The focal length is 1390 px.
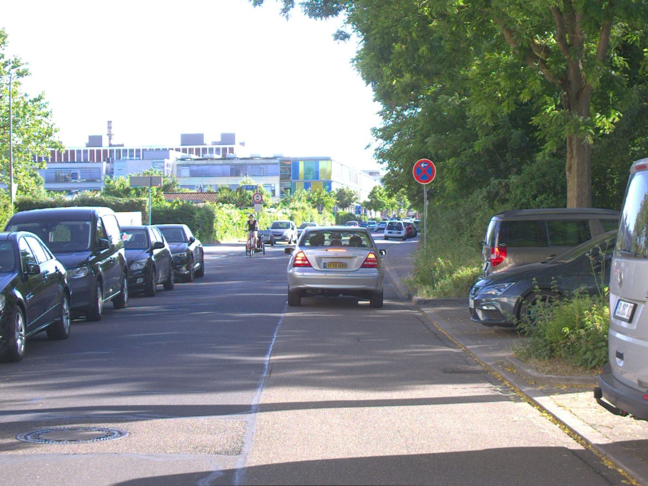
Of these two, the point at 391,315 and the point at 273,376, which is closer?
the point at 273,376

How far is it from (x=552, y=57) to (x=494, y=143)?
41.0 feet

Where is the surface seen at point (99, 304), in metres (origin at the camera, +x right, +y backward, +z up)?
(-3.39, -20.98, -0.92)

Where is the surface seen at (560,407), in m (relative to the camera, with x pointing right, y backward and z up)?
(1.99, -11.68, -1.37)

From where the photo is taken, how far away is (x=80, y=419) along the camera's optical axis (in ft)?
35.1

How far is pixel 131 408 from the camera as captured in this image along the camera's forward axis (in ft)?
37.0

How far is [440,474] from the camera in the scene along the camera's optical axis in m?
8.62

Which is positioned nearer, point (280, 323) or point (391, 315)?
point (280, 323)

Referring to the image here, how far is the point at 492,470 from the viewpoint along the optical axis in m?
8.83

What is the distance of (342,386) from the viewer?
509 inches

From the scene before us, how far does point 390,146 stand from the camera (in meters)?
52.9

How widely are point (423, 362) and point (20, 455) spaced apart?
6.96 metres

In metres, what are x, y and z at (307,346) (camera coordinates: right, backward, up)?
(-0.20, -17.01, -1.26)

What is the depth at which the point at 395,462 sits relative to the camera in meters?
8.99

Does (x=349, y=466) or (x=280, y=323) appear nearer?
(x=349, y=466)

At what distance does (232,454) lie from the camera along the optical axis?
9159 mm

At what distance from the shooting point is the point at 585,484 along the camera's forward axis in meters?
8.32

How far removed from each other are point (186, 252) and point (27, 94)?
1557 inches

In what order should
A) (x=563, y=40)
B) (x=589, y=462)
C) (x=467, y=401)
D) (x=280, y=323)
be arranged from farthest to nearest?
(x=563, y=40), (x=280, y=323), (x=467, y=401), (x=589, y=462)

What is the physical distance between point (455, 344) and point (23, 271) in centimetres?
556

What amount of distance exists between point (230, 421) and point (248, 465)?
1.84 m

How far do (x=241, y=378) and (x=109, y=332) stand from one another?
20.4ft

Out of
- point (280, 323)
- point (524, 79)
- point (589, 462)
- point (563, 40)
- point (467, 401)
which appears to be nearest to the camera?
point (589, 462)
